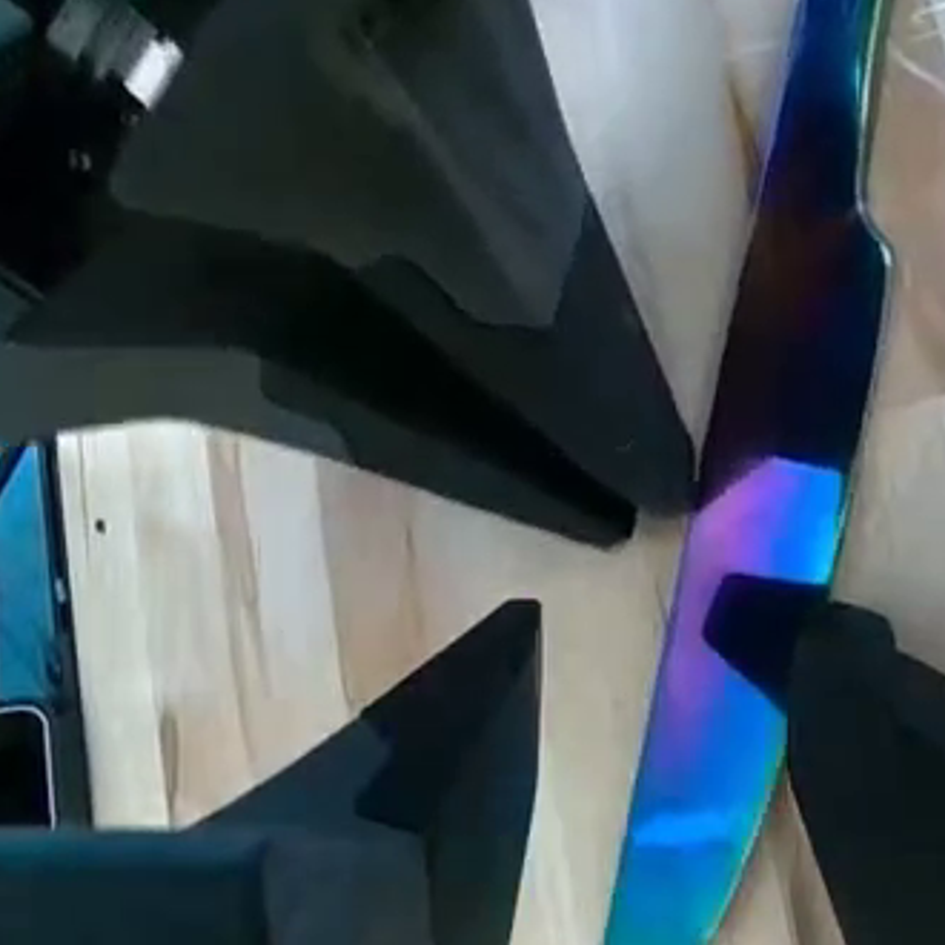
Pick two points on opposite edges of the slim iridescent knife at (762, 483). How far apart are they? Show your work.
Real span ≈ 1.7 cm
Edge pixels: (702, 471), (845, 500)
Span in pixels = √((845 - 702)² + (500 - 471)²) = 146 px
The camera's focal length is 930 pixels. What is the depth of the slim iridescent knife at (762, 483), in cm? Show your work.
Depth = focal length × real span / span in pixels = 930 × 1.7 / 146 = 10.8 cm
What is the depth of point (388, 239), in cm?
8.4
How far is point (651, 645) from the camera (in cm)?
11.5
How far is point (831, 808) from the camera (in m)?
0.09
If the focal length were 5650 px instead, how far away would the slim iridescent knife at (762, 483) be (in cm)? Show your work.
Depth = focal length × real span / span in pixels = 5650 × 1.7 / 146 = 65.8 cm
